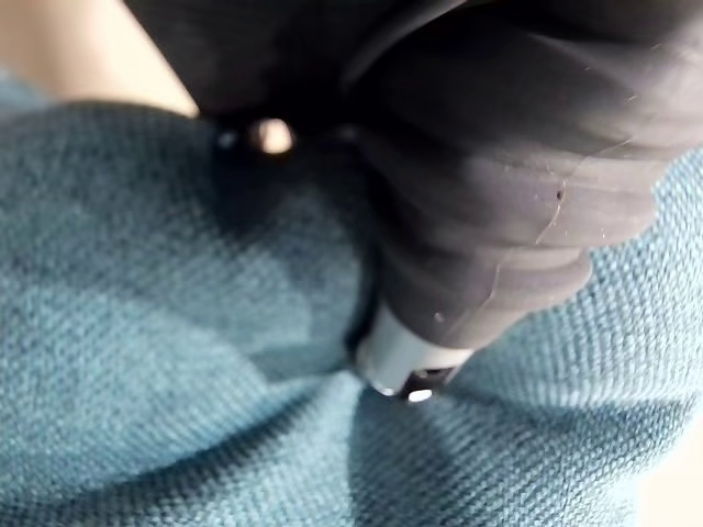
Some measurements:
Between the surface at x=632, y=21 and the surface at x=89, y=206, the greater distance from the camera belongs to the surface at x=89, y=206.
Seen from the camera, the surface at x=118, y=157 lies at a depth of 8.5 centimetres.
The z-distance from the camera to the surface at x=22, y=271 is 7.9 centimetres.
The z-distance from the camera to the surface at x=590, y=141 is 5.2 centimetres.
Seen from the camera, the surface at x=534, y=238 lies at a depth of 6.3 centimetres.
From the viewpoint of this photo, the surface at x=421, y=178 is 6.2 centimetres away.
